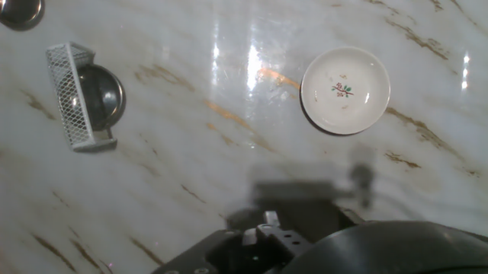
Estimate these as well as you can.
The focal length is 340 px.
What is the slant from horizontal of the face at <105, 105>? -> roughly 5°
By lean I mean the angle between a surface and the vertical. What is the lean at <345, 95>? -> roughly 88°
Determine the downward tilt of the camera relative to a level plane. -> roughly 86°
